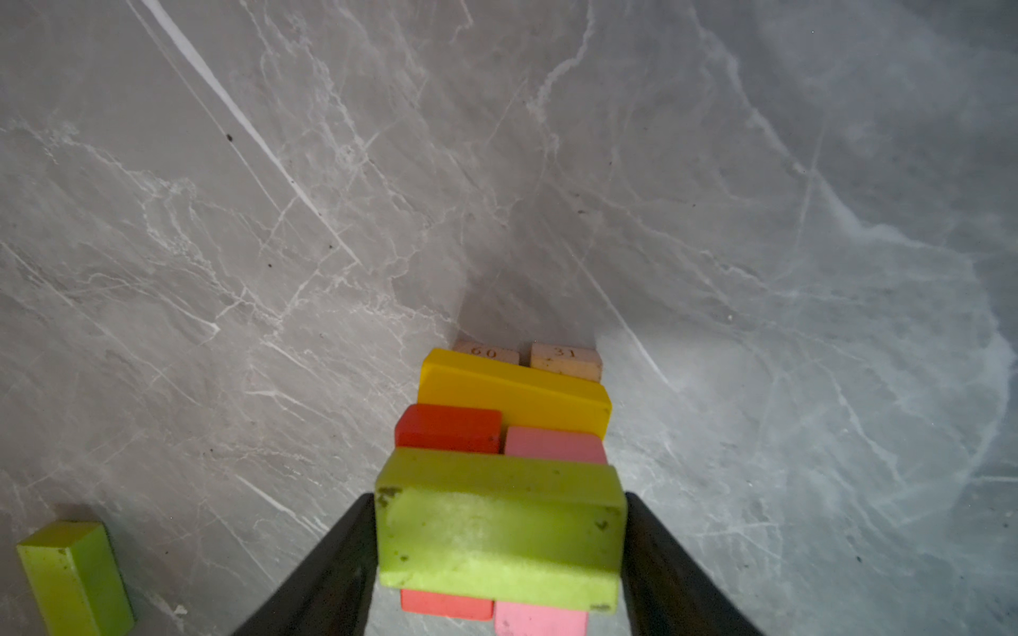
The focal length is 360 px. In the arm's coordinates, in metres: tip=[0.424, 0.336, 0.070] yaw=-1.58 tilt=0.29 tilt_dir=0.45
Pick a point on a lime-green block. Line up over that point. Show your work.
Lime-green block: pixel (499, 541)
Where the gripper would land: (493, 512)
Gap right in the image: about 0.003 m
Gap up in the image: about 0.000 m
Image right, in the arm's axes = (cos(yaw), sin(yaw)) = (cos(-1.58), sin(-1.58)) = (-0.009, -1.000)
Image up, in the arm's axes = (-sin(yaw), cos(yaw)) = (1.000, -0.009)
Move = gap right * image right + gap up * image up = 0.003 * (-0.009, -1.000) + 0.000 * (1.000, -0.009) = (0.000, -0.003) m
Goal = tip + move = (0.424, 0.336) + (0.000, -0.003) = (0.424, 0.333) m
Length of the move = sqrt(0.000^2 + (-0.003)^2) = 0.003 m
Lined up to begin with (within 0.02 m)? 0.003 < 0.02, so yes
